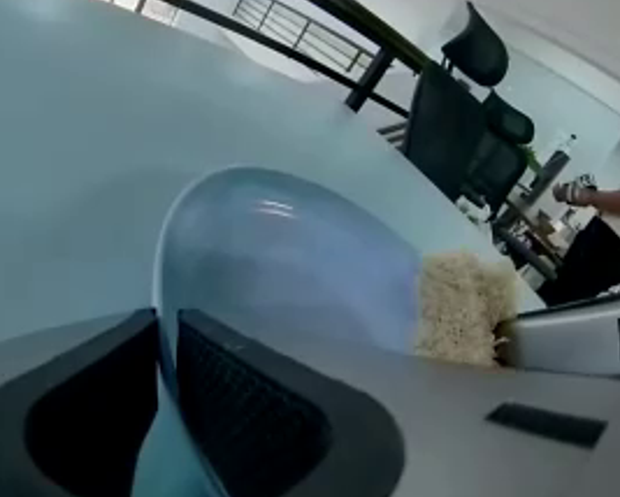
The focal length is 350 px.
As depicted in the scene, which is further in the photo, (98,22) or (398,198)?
(398,198)

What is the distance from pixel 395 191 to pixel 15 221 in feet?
1.704

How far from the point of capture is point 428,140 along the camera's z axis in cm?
95.9

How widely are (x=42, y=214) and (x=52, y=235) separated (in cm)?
1.3

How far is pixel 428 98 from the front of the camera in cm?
93.4

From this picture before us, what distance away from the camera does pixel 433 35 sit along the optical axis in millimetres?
4470

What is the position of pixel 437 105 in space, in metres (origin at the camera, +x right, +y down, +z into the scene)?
(0.380, -0.377, 0.974)

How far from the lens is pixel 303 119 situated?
55.3 centimetres

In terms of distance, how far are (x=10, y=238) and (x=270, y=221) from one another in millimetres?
147

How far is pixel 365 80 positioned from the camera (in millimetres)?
1229

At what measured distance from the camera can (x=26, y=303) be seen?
10.6 cm

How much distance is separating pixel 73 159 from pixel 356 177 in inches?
14.84

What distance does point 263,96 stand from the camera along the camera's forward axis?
52.3 centimetres

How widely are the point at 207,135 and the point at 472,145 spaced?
111.0cm

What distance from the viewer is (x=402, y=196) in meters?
0.564

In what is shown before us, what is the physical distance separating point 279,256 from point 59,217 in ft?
0.426

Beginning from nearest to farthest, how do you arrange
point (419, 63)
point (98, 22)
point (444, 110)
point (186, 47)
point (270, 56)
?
point (98, 22) → point (186, 47) → point (444, 110) → point (419, 63) → point (270, 56)

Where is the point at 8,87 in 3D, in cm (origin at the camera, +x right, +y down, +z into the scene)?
(-20.2, -10.1, 15.9)

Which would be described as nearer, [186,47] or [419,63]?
[186,47]

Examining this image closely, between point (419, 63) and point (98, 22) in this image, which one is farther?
point (419, 63)

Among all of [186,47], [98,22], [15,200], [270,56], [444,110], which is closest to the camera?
[15,200]

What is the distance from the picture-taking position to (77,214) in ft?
0.485

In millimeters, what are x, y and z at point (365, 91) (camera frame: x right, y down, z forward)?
(231, -556, 1250)
